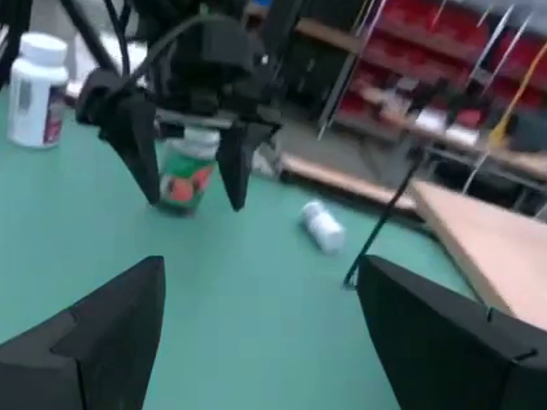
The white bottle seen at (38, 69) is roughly 5.9cm across.
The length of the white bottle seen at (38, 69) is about 13.7cm.
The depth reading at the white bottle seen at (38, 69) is 48.9cm.
